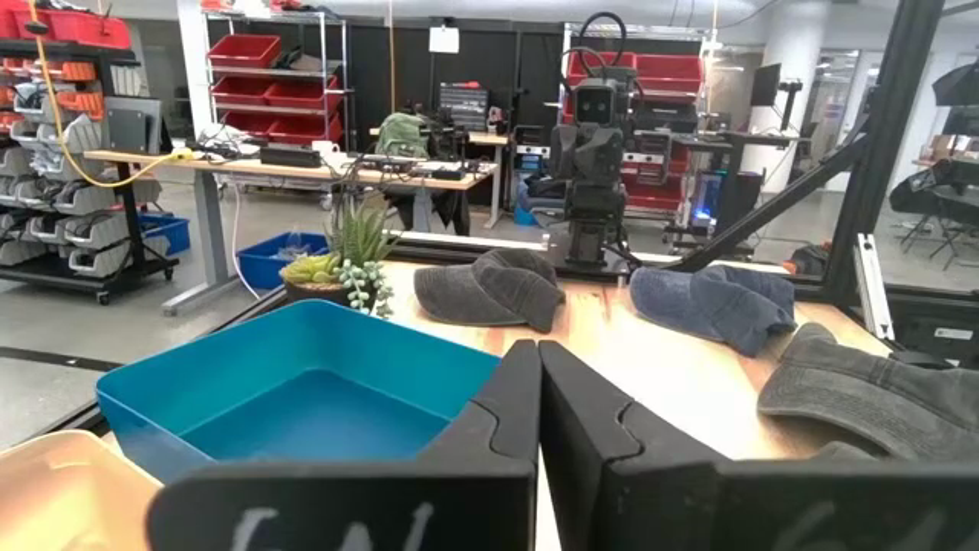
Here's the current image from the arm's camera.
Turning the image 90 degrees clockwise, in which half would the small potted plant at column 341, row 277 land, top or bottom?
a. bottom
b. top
b
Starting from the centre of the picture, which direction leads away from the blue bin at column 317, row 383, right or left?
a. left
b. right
b
